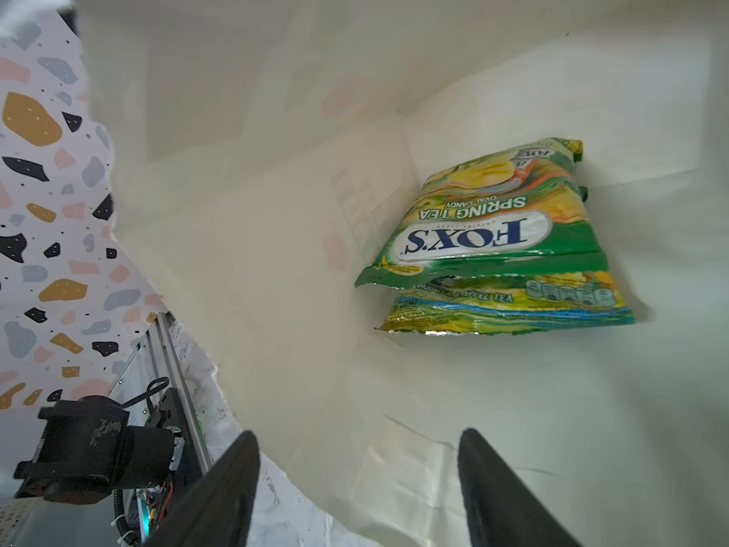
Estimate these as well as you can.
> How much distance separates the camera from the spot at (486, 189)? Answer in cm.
Estimated at 23.3 centimetres.
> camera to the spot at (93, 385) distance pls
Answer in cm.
Roughly 59.9 centimetres.
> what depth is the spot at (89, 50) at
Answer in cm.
Depth: 6.8 centimetres.
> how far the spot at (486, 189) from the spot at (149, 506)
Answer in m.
Close to 0.512 metres.
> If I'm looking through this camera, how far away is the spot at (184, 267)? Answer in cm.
Roughly 11.2 centimetres from the viewpoint.
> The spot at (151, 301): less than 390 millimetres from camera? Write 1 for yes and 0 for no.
0
